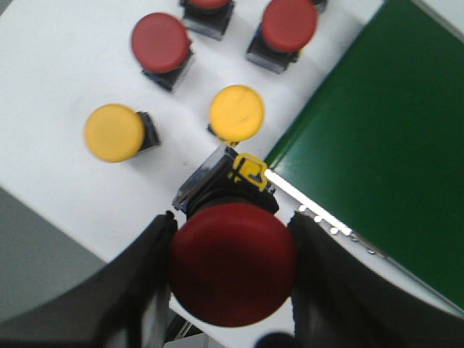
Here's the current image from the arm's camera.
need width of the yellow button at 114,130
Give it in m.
0.037 m
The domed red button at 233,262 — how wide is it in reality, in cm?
3.7 cm
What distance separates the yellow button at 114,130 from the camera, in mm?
232 mm
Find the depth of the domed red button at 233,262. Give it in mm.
103 mm
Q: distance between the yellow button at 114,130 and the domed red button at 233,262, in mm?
158 mm
